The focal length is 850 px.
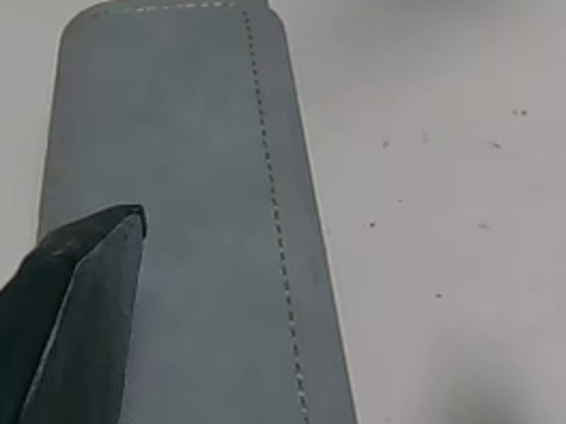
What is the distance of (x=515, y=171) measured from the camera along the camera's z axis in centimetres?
21.0

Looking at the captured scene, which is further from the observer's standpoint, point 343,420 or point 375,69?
point 375,69

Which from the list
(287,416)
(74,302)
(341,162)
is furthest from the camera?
(341,162)

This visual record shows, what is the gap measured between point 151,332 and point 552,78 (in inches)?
5.57

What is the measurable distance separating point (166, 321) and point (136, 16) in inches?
3.71

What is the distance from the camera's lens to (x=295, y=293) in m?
0.16

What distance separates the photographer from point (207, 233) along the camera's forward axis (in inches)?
6.53

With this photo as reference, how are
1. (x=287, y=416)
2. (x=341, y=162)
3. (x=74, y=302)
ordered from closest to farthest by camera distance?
(x=74, y=302), (x=287, y=416), (x=341, y=162)

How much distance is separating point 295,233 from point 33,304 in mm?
80

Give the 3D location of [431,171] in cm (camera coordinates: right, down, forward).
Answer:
(3.7, -1.0, 21.0)

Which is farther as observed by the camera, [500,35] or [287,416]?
[500,35]

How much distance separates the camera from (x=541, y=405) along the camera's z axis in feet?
0.54

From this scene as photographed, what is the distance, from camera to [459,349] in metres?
0.17

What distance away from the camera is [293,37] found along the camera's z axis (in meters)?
0.25

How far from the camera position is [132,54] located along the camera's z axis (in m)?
0.20

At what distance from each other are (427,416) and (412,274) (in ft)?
0.12

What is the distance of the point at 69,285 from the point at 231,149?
8.8cm

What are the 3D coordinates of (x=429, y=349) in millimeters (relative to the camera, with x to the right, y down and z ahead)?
(30, 28, 175)

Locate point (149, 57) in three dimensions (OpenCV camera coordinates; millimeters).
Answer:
(-31, -37, 203)

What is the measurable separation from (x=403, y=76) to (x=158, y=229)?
99mm

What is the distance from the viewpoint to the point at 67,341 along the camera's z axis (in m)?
0.10

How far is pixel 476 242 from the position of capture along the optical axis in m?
0.19
